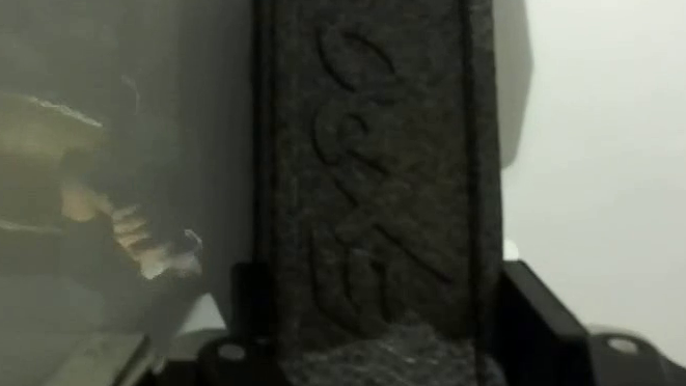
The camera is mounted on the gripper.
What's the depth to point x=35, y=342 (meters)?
The depth is 0.169 m.

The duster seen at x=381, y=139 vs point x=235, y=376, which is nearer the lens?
Pretty sure it's point x=235, y=376.

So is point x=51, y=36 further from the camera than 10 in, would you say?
Nope

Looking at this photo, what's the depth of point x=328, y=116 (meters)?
Roughly 0.156 m from the viewpoint.

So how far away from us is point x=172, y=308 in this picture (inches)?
It's about 7.1 in away.

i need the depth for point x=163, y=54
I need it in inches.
7.1 in.

